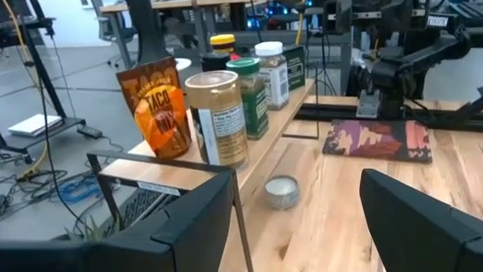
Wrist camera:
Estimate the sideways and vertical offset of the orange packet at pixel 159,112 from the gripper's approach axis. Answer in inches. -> Left 6 inches and down 2 inches.
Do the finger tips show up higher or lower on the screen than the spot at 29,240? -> Higher.
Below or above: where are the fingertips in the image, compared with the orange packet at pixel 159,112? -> Below.
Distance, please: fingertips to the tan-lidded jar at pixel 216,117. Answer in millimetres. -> 216 millimetres.
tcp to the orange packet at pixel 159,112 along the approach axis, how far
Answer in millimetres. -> 268 millimetres.
